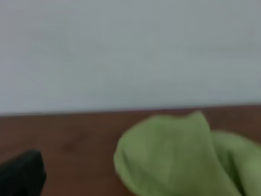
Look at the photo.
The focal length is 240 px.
The gap between the jaw tips and the green cloth at [171, 159] is about 263 millimetres.
